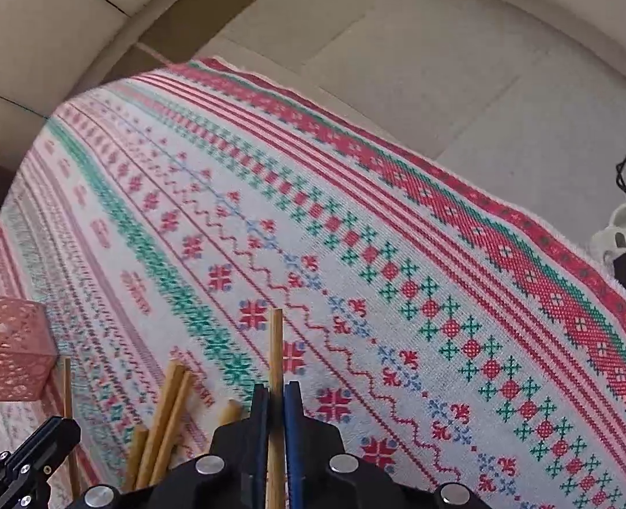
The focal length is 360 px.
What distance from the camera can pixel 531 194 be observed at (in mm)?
368

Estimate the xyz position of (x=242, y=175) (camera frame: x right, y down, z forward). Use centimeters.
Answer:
(-3.8, -4.4, 19.1)

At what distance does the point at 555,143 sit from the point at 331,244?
400 mm

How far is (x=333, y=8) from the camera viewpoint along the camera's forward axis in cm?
57.9

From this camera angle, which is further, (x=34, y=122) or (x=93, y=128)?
(x=34, y=122)

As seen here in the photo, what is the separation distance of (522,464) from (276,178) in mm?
172

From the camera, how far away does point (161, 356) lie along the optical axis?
0.18m

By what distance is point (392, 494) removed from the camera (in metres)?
0.06

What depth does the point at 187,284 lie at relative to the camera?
188 mm

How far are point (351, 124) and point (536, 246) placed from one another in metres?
0.13

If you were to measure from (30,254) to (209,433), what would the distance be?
0.30 metres

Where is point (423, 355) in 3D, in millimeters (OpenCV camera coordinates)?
(44, 38, 130)

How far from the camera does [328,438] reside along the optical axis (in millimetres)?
83

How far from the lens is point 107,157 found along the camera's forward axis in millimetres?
267

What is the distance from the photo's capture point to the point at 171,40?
2.598 ft

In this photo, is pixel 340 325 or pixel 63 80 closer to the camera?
pixel 340 325

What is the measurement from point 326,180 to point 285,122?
2.04 inches

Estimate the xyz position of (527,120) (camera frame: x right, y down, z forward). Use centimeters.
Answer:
(28.8, -18.9, 39.0)

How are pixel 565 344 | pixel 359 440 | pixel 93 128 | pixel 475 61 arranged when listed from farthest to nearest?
pixel 475 61
pixel 93 128
pixel 359 440
pixel 565 344

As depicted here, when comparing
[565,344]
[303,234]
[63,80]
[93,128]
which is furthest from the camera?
[63,80]

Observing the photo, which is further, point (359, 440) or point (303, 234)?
point (303, 234)

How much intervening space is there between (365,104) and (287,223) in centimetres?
39.1

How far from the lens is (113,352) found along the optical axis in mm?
202
